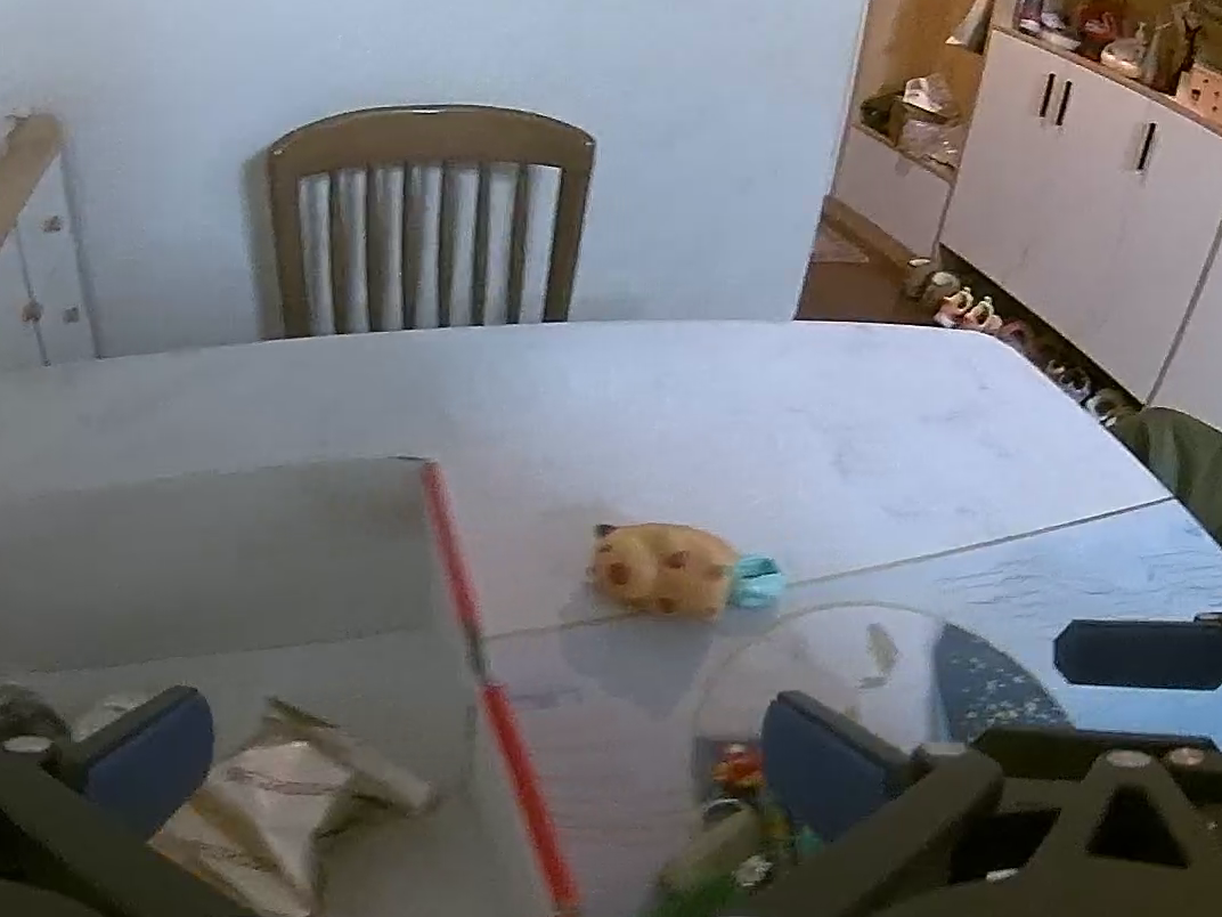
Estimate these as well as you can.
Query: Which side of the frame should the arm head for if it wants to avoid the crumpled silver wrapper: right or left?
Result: Right
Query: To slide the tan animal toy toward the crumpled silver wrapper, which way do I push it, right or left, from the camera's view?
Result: Left
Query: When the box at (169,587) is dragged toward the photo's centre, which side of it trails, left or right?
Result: Left
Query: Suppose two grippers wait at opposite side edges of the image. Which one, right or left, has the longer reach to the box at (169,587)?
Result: Right
